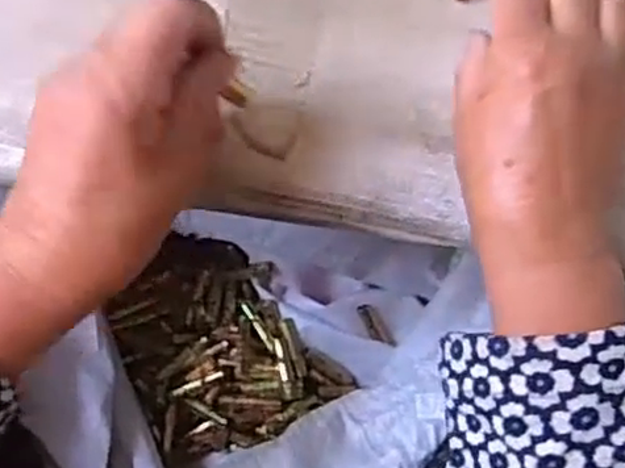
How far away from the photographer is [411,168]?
0.376m

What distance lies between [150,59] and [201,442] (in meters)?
0.351

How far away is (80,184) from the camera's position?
0.296 m

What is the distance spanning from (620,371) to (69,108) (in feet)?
0.754

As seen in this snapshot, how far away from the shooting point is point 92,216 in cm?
29.7

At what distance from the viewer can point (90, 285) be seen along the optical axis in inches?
11.93

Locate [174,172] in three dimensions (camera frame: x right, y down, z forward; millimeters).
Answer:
(-51, -23, 314)

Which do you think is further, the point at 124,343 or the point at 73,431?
the point at 124,343

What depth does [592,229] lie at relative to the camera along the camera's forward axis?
337mm

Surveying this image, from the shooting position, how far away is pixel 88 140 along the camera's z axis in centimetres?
29.4

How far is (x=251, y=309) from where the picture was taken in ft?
1.927

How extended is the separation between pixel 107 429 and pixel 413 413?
184 millimetres

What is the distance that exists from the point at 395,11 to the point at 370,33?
0.055 ft

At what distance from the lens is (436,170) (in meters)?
0.375

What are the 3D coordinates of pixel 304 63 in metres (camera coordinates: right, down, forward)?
(-0.004, -0.077, 0.386)

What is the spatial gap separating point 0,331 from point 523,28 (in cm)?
22.7

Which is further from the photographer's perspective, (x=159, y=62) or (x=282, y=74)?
(x=282, y=74)

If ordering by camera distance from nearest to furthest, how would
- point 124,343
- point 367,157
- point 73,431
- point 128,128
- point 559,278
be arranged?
point 128,128 → point 559,278 → point 367,157 → point 73,431 → point 124,343

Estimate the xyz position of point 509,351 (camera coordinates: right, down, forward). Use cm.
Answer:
(7.8, 4.7, 33.4)

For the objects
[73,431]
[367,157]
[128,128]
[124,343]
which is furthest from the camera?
[124,343]

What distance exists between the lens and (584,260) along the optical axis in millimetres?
333

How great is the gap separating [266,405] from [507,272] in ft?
0.915
